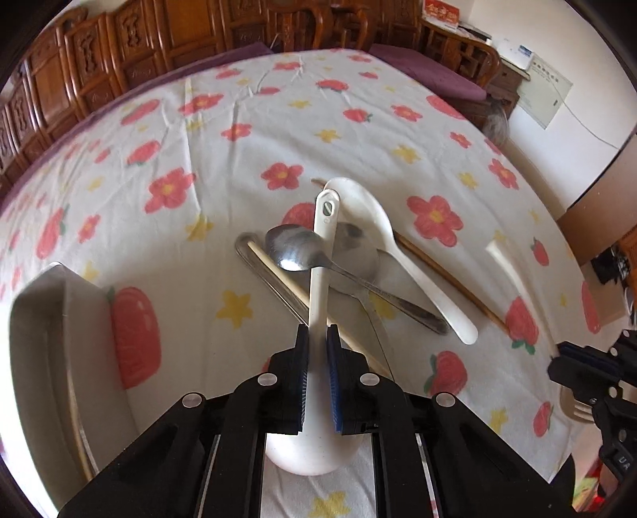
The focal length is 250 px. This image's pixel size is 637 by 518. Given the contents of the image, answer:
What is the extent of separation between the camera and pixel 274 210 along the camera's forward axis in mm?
182

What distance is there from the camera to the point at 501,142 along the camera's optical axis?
1086 mm

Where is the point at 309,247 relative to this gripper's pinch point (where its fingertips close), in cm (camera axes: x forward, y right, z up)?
(1.7, -0.5, 4.9)

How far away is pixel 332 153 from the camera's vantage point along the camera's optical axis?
213 millimetres

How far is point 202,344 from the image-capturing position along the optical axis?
0.14 meters

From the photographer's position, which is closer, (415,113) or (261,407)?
(261,407)

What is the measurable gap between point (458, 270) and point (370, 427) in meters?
0.15

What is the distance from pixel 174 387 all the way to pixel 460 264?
22.6 centimetres

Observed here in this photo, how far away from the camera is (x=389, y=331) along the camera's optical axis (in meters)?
0.15

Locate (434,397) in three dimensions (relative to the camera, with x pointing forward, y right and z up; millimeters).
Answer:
(65, 38, -41)

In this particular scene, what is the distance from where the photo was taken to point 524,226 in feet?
0.65

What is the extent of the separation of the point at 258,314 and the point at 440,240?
0.15 metres

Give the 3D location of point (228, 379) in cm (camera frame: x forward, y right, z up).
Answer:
(13.1, -5.4, -6.5)

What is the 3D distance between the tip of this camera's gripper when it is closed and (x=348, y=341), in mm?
22

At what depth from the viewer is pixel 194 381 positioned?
0.13 m

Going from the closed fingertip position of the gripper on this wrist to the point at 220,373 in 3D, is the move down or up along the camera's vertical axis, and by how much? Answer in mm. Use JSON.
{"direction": "down", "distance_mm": 28}

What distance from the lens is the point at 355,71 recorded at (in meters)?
0.32

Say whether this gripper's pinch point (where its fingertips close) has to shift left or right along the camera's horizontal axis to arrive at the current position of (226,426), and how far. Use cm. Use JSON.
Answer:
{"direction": "left", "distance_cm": 2.6}

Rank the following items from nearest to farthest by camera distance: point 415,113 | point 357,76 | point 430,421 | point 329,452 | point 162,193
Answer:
1. point 430,421
2. point 329,452
3. point 162,193
4. point 415,113
5. point 357,76

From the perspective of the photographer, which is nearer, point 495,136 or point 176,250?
point 176,250

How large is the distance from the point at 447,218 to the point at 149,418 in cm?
28.0

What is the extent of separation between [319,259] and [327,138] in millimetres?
149

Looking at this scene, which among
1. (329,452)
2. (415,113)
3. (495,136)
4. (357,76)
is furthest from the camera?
(495,136)

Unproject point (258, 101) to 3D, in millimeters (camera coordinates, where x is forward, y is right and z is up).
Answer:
(255, -77, 219)

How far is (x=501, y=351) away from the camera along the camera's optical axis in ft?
0.47

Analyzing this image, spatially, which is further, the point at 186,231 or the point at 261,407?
the point at 186,231

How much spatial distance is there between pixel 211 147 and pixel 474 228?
0.882ft
